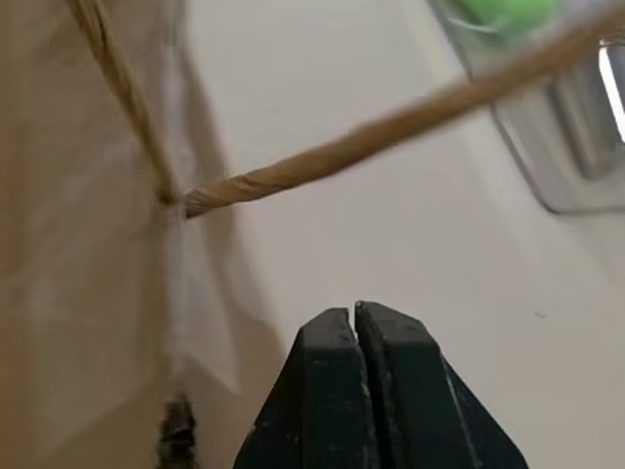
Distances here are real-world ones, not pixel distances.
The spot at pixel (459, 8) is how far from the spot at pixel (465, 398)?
roughly 44.6 cm

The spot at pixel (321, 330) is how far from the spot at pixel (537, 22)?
roughly 46.2 cm

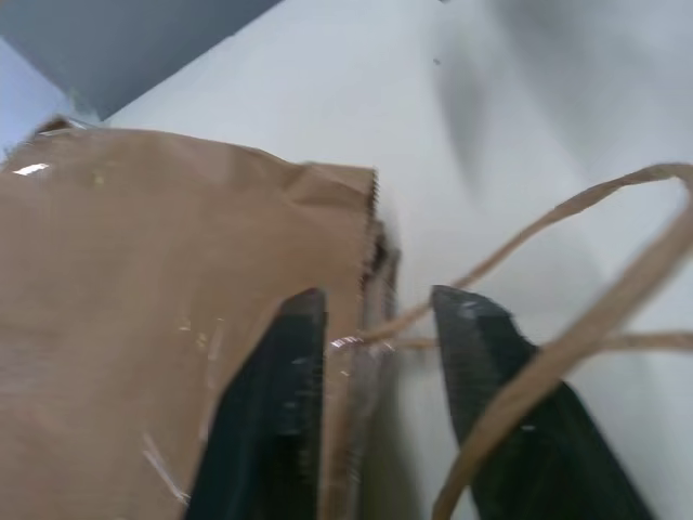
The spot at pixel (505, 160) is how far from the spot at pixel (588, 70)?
roughly 5.7 cm

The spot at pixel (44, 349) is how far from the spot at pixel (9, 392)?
roughly 1.4 cm

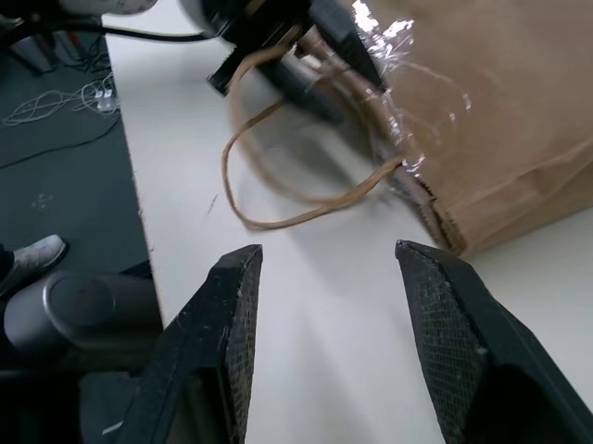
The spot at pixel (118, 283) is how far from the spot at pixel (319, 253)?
roughly 25.9 cm

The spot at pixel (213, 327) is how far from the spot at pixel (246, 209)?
roughly 16.2 cm

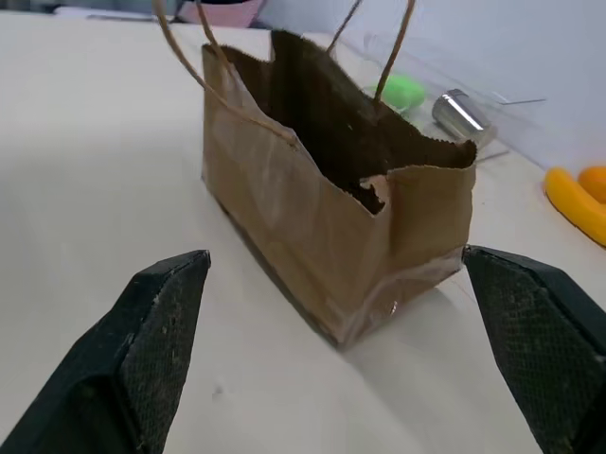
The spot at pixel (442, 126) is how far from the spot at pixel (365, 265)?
roughly 46.8 cm

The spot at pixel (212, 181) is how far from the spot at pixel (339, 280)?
roughly 15.0 cm

